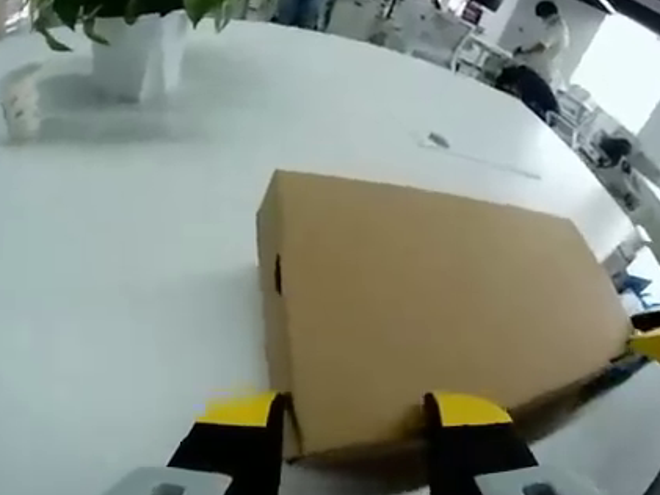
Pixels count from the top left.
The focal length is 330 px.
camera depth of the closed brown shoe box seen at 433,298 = 15 cm
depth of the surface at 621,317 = 20 cm
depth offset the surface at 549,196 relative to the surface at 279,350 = 38 cm
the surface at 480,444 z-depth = 7 cm
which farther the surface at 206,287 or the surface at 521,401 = the surface at 206,287
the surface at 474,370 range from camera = 13 cm
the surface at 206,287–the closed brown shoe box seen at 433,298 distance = 16 cm
